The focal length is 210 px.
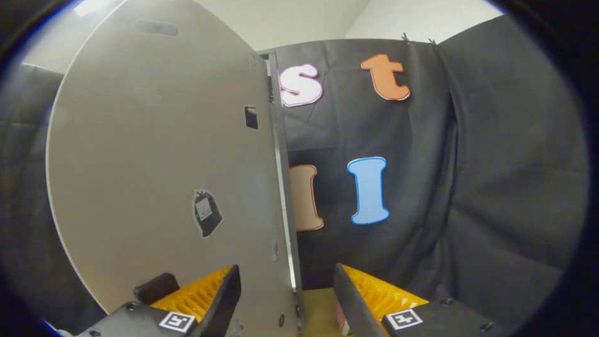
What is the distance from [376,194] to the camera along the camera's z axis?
2.599 feet

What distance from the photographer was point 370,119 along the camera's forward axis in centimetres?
78.5

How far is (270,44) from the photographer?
3.204 feet

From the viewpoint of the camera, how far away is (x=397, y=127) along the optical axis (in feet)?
2.503

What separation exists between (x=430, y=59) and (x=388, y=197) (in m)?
0.769

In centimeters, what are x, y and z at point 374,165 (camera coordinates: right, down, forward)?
(29.8, -1.7, 78.8)

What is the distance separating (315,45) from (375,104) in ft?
1.432

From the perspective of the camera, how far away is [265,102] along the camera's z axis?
376 mm

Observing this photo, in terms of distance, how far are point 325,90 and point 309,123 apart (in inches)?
7.13

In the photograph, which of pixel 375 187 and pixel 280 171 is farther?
pixel 375 187

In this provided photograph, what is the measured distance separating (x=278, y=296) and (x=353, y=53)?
1.043 m

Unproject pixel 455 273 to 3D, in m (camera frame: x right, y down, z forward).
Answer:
(0.739, 0.527, 0.633)

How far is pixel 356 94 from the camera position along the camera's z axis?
0.793m

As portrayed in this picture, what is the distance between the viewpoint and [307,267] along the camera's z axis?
83.9 cm

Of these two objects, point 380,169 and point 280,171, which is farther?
point 380,169

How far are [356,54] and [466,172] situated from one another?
746mm

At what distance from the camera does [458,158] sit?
2.280ft

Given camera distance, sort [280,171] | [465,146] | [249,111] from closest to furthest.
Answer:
[249,111] < [280,171] < [465,146]

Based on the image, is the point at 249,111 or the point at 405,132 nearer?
the point at 249,111

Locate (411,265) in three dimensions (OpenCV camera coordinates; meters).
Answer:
(0.549, 0.513, 0.787)

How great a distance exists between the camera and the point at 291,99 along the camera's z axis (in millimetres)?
838

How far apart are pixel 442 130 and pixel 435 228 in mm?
485

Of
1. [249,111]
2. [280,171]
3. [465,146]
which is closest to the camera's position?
[249,111]
